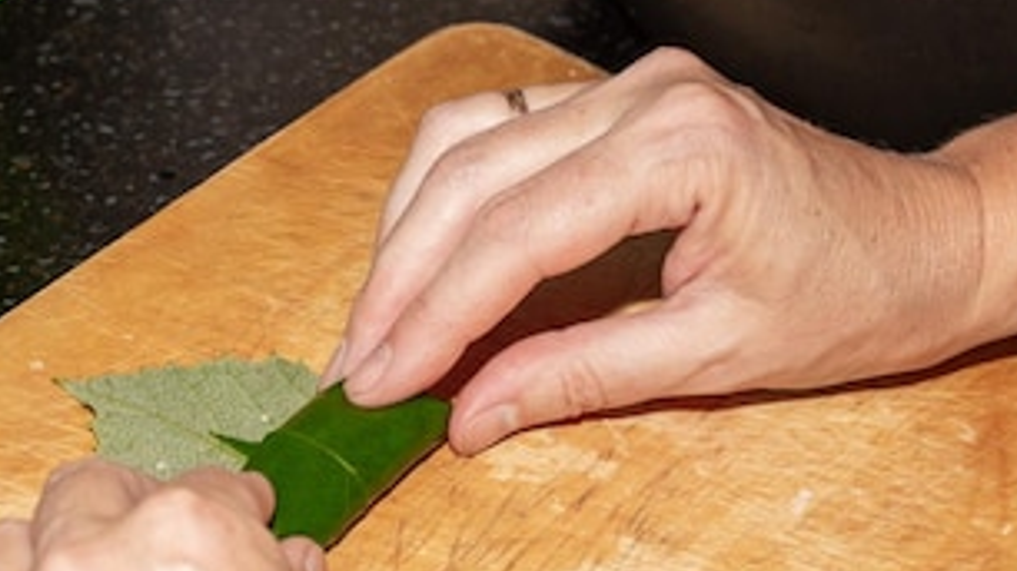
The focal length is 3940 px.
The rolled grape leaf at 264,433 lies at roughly 92 centimetres from the camera.
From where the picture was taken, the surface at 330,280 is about 98 centimetres away.
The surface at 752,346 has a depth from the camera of 92 centimetres.
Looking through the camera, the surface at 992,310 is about 94 centimetres away.
